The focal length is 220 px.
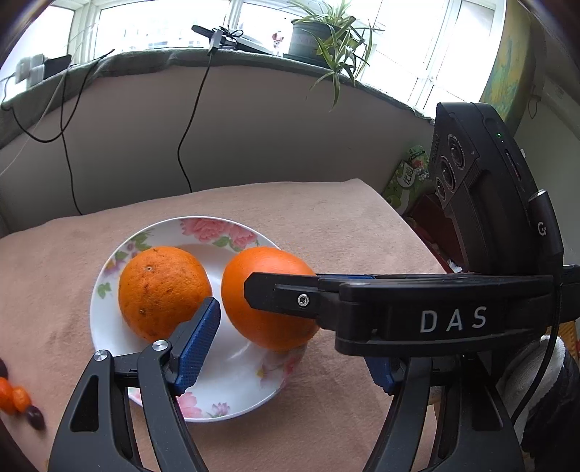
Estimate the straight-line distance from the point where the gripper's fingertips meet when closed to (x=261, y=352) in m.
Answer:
0.055

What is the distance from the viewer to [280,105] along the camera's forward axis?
0.371 metres

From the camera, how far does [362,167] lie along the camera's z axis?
0.618 meters

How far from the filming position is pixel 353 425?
0.423 ft

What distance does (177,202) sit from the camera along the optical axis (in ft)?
0.845

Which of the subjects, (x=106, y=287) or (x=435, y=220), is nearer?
(x=106, y=287)

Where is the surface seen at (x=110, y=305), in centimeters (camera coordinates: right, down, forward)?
(-13.9, 5.1, 13.1)

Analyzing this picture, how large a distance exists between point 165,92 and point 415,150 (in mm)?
755

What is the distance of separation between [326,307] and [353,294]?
0.020 meters

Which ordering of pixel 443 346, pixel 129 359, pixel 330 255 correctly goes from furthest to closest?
pixel 330 255 → pixel 129 359 → pixel 443 346

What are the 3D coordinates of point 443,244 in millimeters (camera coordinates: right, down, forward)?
(556, 9, 642)

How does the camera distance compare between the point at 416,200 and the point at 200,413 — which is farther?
the point at 416,200

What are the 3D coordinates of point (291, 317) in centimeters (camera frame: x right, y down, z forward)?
(0.3, 4.0, 11.2)

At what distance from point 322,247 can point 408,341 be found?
222mm

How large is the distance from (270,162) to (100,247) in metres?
0.373

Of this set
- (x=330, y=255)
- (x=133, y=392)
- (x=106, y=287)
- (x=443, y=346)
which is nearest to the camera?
(x=443, y=346)

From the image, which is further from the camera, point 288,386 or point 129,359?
point 288,386

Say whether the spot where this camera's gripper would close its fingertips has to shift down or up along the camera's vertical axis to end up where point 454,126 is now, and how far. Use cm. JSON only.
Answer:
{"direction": "up", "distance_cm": 8.7}

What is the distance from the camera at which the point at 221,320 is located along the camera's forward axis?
173 millimetres

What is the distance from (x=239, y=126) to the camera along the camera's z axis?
14.41 inches

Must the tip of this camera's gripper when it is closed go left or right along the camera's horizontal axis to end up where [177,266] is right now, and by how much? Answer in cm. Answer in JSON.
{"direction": "left", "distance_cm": 7.0}

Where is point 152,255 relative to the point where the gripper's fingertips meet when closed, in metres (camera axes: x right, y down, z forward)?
(-0.091, -0.025, 0.003)

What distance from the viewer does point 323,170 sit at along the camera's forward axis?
1.832 ft

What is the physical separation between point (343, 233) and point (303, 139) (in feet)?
0.891

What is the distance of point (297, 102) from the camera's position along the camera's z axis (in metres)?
0.379

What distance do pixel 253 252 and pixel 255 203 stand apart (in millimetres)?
163

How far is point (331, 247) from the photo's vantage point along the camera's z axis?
270 millimetres
